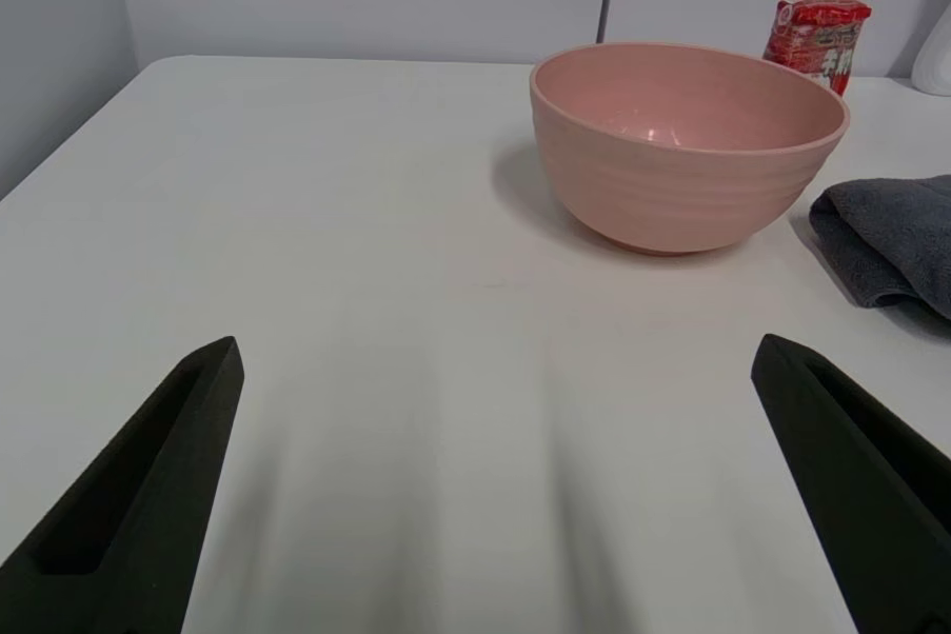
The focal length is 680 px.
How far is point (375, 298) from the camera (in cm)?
31.9
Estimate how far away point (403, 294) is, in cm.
32.2
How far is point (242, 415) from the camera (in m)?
0.259
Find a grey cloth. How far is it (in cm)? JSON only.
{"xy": [944, 240], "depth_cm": 29.7}
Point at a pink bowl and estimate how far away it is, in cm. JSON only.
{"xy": [719, 172], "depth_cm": 28.0}
